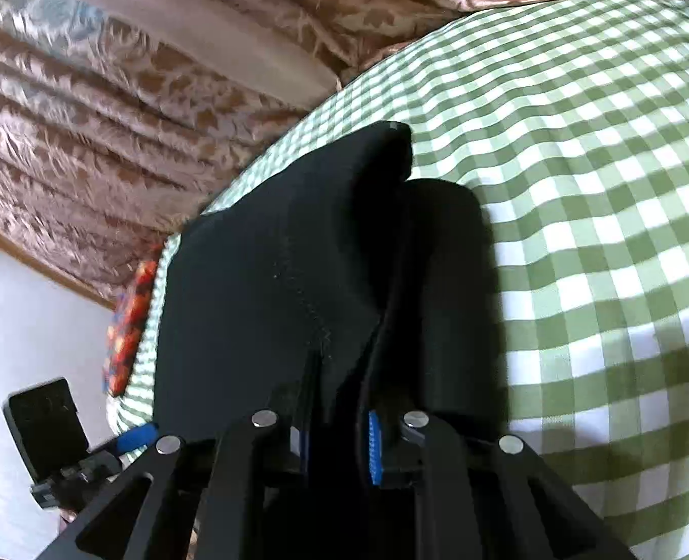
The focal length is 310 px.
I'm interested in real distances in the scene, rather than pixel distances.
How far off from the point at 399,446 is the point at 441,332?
51 mm

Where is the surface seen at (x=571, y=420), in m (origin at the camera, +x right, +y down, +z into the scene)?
(0.086, 0.053, 0.085)

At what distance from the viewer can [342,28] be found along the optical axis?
318 mm

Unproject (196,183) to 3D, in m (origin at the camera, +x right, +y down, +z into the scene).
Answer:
(-0.305, -0.202, 0.573)

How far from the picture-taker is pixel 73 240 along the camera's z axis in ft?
2.30

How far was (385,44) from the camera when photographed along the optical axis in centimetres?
34.7

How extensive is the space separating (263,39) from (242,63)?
0.05 metres

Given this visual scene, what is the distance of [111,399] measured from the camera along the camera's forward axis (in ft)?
2.39

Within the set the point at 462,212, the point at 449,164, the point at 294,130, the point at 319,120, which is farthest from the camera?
the point at 294,130

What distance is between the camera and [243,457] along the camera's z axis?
2.46 inches

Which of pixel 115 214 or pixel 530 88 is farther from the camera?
pixel 115 214

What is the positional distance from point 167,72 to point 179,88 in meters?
0.04

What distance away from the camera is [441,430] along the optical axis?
73 millimetres

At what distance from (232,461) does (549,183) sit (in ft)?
0.58

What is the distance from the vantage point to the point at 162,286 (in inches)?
26.52

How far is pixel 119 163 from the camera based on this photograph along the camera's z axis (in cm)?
47.8

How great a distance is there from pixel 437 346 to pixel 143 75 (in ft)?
1.69

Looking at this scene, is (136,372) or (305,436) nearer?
(305,436)

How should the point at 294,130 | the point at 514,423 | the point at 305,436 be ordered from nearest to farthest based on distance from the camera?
1. the point at 305,436
2. the point at 514,423
3. the point at 294,130

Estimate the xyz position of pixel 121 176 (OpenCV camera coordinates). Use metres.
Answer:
(-0.466, -0.221, 0.503)

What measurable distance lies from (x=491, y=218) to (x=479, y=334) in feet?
0.24

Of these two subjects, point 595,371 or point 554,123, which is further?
point 554,123

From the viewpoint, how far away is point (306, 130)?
39.8 centimetres
